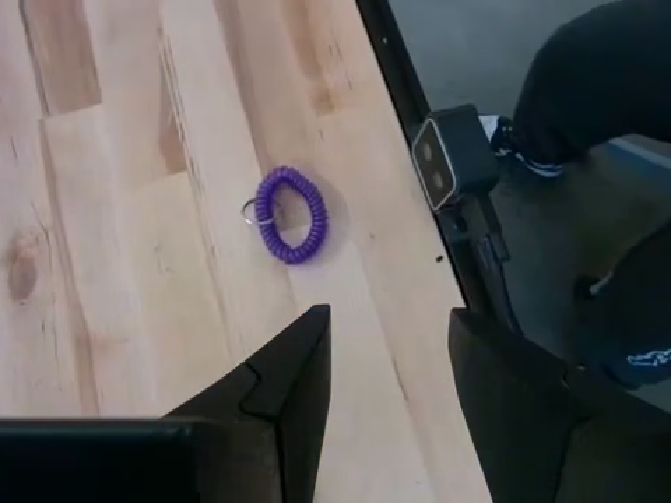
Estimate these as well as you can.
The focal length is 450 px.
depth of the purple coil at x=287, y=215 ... 0.281 m.
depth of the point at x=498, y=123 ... 1.152 m.
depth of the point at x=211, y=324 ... 0.267 m.
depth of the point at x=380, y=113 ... 0.296 m.
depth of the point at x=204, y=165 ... 0.290 m.
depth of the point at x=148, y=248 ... 0.278 m.
